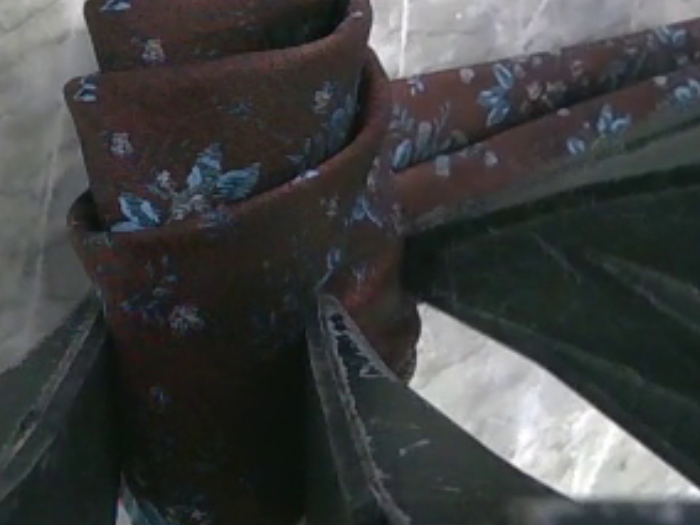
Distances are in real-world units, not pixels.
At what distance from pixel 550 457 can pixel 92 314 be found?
0.16 m

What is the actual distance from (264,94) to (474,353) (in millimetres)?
129

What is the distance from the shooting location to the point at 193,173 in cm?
12.0

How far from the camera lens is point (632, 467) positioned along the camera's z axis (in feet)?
0.90

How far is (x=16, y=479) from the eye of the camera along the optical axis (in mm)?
77

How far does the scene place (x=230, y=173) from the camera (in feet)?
0.40

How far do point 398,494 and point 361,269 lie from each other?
2.66 inches

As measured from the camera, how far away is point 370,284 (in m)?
0.15

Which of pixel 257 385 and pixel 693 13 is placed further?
pixel 693 13

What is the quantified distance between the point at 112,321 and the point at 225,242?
0.02 meters

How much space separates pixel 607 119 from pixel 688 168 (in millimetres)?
90

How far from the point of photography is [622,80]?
234 millimetres

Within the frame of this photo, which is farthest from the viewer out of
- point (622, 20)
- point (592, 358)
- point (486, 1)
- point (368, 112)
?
point (622, 20)

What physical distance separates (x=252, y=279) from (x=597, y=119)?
0.13 m

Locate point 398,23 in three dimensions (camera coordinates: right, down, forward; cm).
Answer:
(1.0, -5.2, 21.0)

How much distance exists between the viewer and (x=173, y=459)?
12.8 cm

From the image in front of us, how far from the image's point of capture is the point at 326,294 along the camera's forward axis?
0.441 feet

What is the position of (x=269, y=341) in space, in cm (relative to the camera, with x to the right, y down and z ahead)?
(-1.1, 1.0, 12.6)

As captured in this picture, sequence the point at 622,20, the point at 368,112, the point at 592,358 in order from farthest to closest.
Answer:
the point at 622,20, the point at 592,358, the point at 368,112

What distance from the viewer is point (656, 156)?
0.14 metres

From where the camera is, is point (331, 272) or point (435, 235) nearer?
point (331, 272)

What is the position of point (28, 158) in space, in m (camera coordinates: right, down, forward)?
(-0.057, -0.018, 0.166)

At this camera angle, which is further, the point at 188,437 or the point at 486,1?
the point at 486,1
